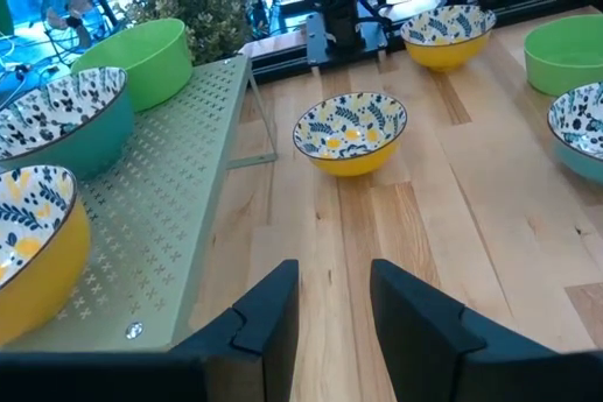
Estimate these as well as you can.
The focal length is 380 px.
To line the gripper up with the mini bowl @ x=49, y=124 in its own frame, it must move 1.8 cm up.
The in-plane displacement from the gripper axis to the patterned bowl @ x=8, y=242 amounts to 19.6 cm to the left and 4.3 cm down.
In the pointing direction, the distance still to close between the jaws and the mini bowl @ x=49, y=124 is 23.5 cm.
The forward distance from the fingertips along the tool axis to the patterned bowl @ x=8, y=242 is 11.8 cm.
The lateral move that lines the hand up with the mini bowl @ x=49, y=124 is 23.1 cm to the left.
